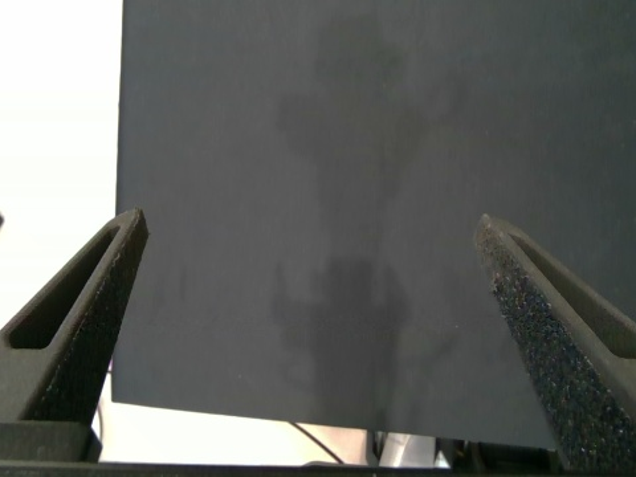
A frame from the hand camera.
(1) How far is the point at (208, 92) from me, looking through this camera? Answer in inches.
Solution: 17.5 inches.
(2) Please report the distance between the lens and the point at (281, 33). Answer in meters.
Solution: 0.439 meters.
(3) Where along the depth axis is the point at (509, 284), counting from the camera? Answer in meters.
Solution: 0.113 meters.
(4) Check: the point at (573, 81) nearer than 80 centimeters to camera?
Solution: Yes.
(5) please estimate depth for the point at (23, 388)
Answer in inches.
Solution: 2.5 inches.
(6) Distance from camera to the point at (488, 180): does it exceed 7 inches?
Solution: Yes.
